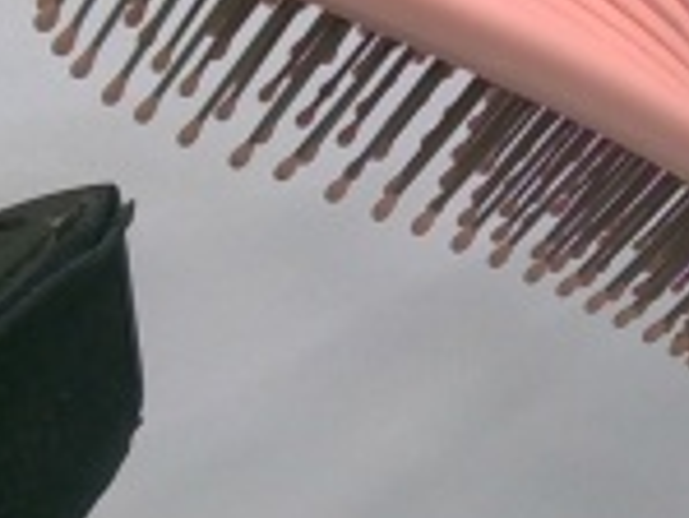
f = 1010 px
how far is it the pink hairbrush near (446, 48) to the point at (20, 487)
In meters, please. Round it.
0.06 m
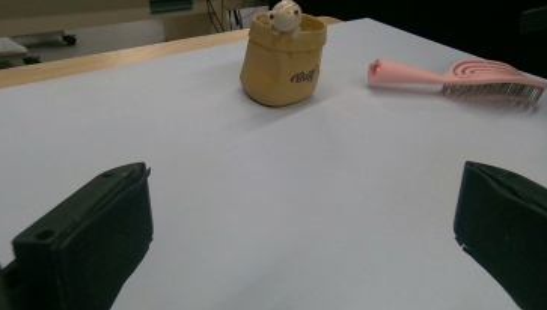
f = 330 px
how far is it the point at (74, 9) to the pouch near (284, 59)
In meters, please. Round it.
1.28 m
